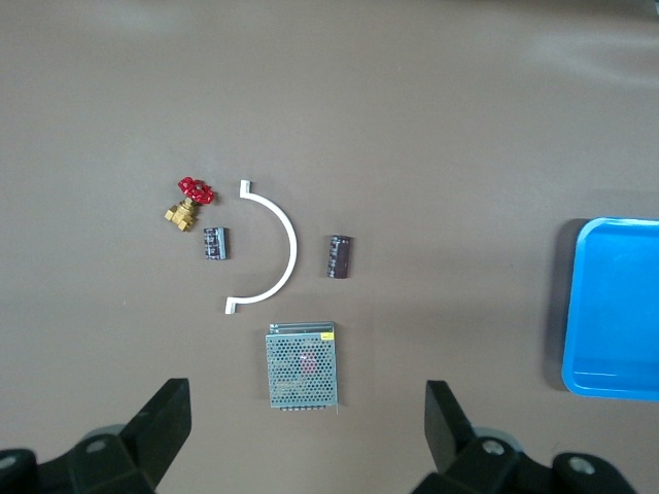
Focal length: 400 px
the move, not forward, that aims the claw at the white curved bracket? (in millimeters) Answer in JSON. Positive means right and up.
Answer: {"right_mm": -115, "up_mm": 107}
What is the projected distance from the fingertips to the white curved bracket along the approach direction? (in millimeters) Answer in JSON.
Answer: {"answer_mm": 419}
